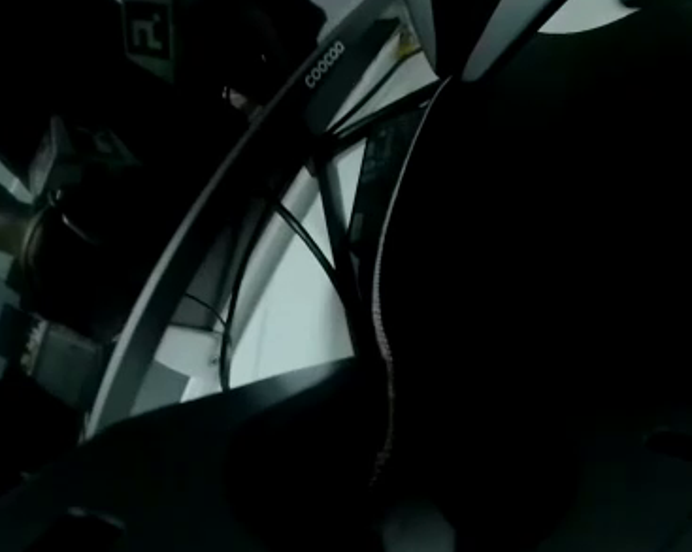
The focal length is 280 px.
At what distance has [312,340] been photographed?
214 millimetres

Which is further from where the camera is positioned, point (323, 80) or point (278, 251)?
point (278, 251)

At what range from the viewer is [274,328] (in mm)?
240

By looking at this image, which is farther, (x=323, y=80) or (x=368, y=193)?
(x=368, y=193)

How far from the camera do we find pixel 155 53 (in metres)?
0.088

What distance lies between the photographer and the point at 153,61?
89mm

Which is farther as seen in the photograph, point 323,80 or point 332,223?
point 332,223

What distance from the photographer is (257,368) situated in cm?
23.6

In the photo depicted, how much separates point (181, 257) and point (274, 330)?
127 mm

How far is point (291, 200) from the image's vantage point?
0.912ft

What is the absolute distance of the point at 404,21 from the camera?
288 millimetres

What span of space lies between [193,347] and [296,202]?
0.161 m

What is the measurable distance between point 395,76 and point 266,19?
0.676 ft

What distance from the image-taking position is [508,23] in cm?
8.1

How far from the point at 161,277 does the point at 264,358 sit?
133 millimetres

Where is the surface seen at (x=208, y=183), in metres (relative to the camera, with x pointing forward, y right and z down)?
(0.125, -0.066, -0.041)

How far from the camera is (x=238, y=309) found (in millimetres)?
269

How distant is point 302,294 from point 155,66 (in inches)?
7.15

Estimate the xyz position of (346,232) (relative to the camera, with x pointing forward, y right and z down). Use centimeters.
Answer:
(20.7, 0.0, -3.2)

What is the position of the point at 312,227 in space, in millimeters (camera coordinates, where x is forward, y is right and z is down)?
(252, -31, -43)

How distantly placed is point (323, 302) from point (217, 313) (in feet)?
0.330
